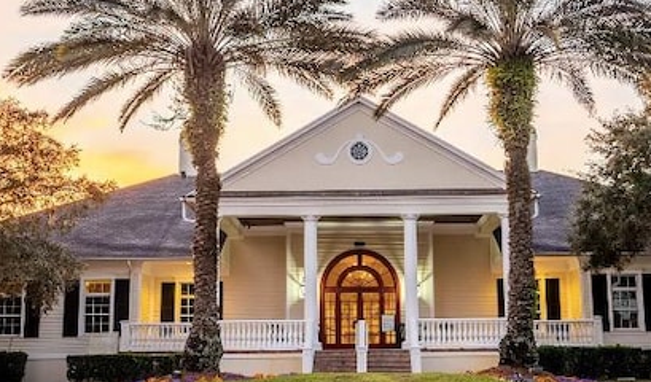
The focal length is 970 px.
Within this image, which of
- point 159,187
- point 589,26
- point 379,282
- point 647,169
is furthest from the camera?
point 159,187

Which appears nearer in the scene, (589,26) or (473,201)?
(589,26)

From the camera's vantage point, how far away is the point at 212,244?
65.8 ft

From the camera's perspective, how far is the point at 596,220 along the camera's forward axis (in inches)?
1041

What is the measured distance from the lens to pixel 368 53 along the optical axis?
826 inches

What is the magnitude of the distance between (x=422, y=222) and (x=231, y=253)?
621 centimetres

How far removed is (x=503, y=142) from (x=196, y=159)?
6493mm

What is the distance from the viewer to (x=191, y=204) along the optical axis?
1118 inches

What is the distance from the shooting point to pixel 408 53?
20.5 metres

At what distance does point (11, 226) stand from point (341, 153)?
8.98 metres

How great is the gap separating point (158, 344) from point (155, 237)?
13.8 ft

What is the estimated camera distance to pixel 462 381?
1709 centimetres

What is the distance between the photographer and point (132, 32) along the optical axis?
20.5m

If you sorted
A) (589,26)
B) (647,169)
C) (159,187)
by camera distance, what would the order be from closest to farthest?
(589,26) → (647,169) → (159,187)

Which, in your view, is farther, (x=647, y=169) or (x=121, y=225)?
(x=121, y=225)

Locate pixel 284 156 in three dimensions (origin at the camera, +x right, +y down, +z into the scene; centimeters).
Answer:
(-114, -95, 2682)

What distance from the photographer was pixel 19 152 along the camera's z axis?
86.1ft

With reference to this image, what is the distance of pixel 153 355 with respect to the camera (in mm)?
27643

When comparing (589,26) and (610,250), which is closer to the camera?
(589,26)

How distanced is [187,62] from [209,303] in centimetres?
506

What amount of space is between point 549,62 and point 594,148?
20.1 feet

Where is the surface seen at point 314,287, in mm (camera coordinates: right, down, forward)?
(-294, 2564, 26005)

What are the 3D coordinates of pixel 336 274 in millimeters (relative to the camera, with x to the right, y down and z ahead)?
(353, 2622, 30603)
